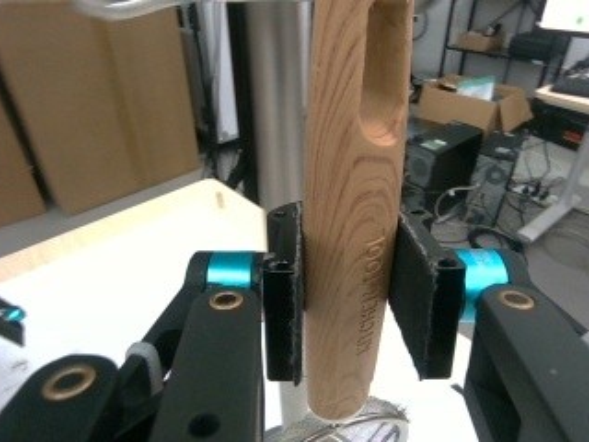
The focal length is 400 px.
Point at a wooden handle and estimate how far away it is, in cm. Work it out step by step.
Pixel: (361, 221)
Edge pixels: (305, 206), (397, 211)
Size in pixels = sqrt((397 - 305)^2 + (211 - 206)^2) = 92 px
Physical size ≈ 2.1 cm
Depth = focal length * physical size / size in pixels = 400 * 2.1 / 92 = 9.1 cm
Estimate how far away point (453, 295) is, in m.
0.076
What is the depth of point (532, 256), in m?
1.608
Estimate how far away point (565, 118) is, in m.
2.466
